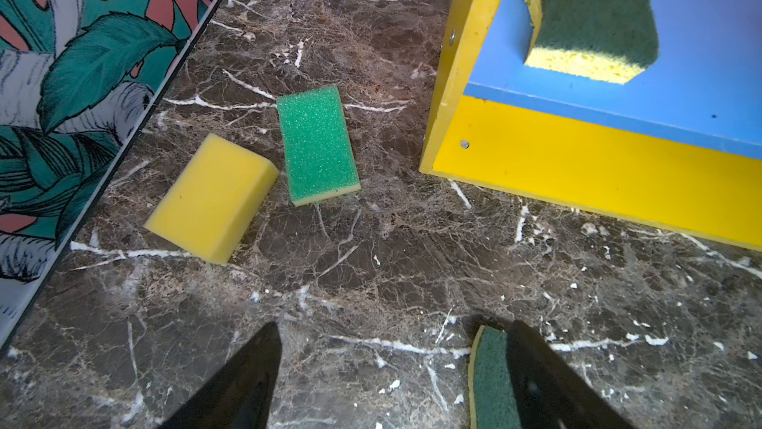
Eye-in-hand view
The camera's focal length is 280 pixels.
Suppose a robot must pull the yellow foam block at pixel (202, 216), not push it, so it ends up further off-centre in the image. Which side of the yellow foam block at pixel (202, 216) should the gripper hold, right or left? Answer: Left
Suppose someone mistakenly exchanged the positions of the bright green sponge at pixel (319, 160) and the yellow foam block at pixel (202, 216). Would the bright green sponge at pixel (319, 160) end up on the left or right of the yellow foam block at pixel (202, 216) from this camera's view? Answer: Left
